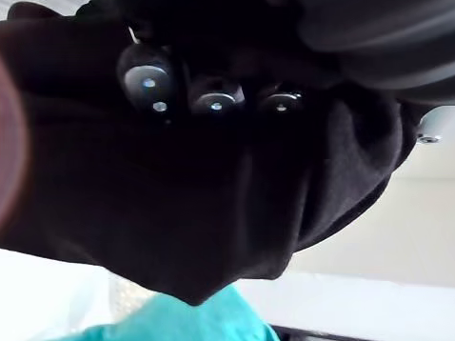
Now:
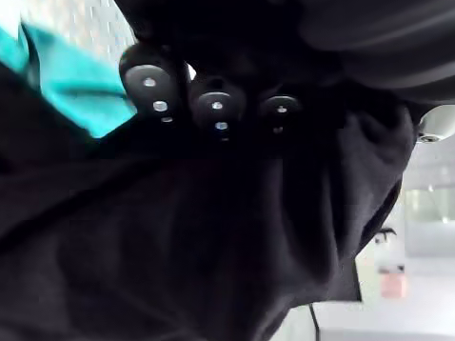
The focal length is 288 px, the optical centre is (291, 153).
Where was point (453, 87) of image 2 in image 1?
on the gripper
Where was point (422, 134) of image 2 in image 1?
on the gripper
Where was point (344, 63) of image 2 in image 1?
on the gripper
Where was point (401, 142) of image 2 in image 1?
on the gripper
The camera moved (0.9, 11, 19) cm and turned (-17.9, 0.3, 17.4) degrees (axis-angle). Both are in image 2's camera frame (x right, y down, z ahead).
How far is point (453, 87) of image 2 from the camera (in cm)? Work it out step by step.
Same point in image 1: it moves with the camera, so can't triangulate
Depth: about 6.2 cm
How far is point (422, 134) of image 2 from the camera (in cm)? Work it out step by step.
Same point in image 1: it moves with the camera, so can't triangulate
Depth: about 11.1 cm
